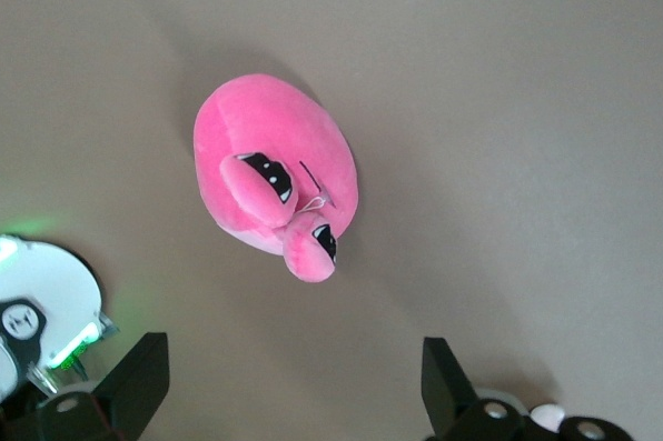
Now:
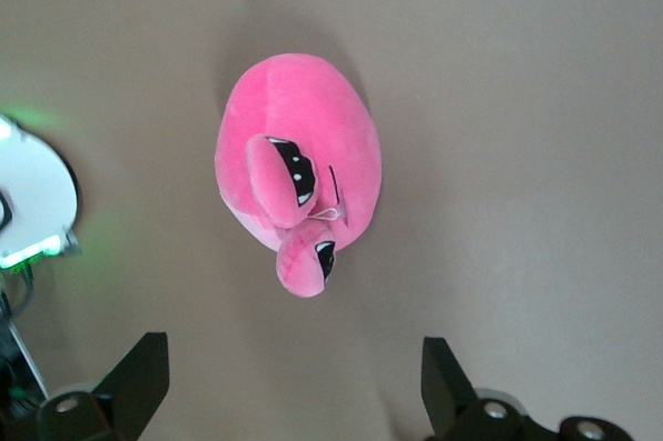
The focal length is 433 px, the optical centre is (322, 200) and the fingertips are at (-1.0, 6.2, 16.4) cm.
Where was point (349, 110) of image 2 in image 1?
[300, 108]
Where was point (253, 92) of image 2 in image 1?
[211, 125]
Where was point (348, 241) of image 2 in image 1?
[345, 223]
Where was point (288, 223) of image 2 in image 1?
[280, 220]
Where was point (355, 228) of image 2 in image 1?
[345, 208]
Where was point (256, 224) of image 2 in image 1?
[257, 237]
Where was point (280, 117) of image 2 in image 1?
[241, 136]
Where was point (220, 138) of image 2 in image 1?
[199, 175]
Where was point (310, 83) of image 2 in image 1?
[257, 98]
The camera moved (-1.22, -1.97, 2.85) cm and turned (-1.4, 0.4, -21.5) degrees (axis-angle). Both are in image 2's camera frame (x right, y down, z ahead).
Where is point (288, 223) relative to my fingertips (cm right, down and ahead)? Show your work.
Same point in image 1: (280, 220)
Lens distortion: small
Corrected for the turn = (280, 220) rotated by (1.4, -0.4, 21.5) degrees = (275, 192)
Disparity in y = 192 - 223 = -31 px
Pixels from centre = 192 - 200 = -8 px
Depth = (focal length · move down - pixels from centre · move ahead) / disparity = (433 · (-1.97) - (-8) · 2.85) / (-31) = (-853.01 - (-22.8)) / (-31) = -830.21 / (-31) = 26.8 cm
Right of the camera = (x - centre x) · depth / focal length = (288 - 322) · 26.8 / 433 = -2.1 cm
Down from the camera = (y - centre y) · depth / focal length = (223 - 200) · 26.8 / 433 = 1.4 cm
Offset = (right, down, depth) - fingertips = (-2.1, 1.4, 26.8) - (-1.0, 6.2, 16.4) = (-1.1, -4.8, 10.4) cm
Is that point where the fingertips would close? no
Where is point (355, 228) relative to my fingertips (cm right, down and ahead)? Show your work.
Same point in image 1: (345, 208)
Lens distortion: small
Corrected for the turn = (345, 208) rotated by (1.4, -0.4, 21.5) degrees = (339, 205)
Disparity in y = 205 - 228 = -23 px
Pixels from centre = 205 - 200 = 5 px
Depth = (focal length · move down - pixels from centre · move ahead) / disparity = (433 · (-1.97) - 5 · 2.85) / (-23) = (-853.01 - 14.25) / (-23) = -867.26 / (-23) = 37.7 cm
Right of the camera = (x - centre x) · depth / focal length = (355 - 322) · 37.7 / 433 = 2.9 cm
Down from the camera = (y - centre y) · depth / focal length = (228 - 200) · 37.7 / 433 = 2.4 cm
Offset = (right, down, depth) - fingertips = (2.9, 2.4, 37.7) - (-1.0, 6.2, 16.4) = (3.9, -3.8, 21.3) cm
Is that point where the fingertips would close? no
